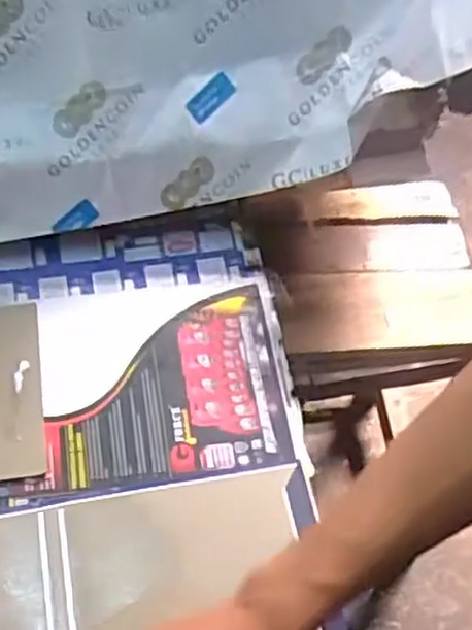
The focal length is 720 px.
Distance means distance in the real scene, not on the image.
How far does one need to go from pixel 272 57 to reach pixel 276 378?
321mm

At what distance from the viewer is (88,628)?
1.650 ft

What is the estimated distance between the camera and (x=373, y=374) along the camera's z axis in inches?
38.30

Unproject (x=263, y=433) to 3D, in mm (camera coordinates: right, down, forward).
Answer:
(26, 119, 706)

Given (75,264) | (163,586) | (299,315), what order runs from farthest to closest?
(299,315), (75,264), (163,586)

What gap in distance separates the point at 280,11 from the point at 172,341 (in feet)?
1.10

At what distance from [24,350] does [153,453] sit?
0.588 feet

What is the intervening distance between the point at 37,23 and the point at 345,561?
0.60 metres

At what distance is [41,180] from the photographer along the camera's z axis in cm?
78.2

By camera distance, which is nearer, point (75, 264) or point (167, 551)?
point (167, 551)

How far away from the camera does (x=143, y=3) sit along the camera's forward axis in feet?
2.58

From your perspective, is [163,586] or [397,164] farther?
[397,164]

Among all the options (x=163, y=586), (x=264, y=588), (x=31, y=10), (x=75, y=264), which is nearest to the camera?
(x=264, y=588)

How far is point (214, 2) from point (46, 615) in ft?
1.99

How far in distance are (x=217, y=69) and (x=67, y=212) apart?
20.7 centimetres

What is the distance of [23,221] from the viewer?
79.6cm

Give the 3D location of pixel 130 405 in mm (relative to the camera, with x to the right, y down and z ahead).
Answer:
(-107, 93, 715)

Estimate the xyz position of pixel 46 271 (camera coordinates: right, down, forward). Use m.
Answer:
(-0.213, -0.043, 0.821)

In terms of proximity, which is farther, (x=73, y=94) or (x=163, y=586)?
(x=73, y=94)

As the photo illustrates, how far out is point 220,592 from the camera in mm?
545

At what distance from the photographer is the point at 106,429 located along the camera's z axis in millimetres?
700

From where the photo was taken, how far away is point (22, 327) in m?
0.76

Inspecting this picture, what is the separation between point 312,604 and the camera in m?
0.38
